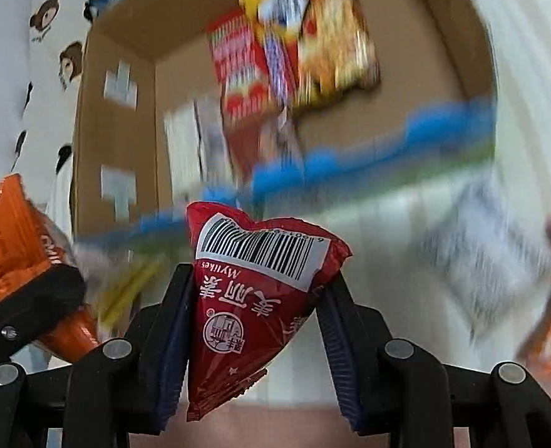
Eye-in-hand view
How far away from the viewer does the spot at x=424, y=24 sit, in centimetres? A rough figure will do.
30 cm
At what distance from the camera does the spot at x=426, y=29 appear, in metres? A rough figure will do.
0.29 m
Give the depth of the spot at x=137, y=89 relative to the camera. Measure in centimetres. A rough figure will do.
45 cm
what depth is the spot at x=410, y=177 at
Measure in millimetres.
259 mm
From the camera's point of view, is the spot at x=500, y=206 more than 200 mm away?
yep
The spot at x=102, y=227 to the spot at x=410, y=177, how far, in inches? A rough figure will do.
12 in
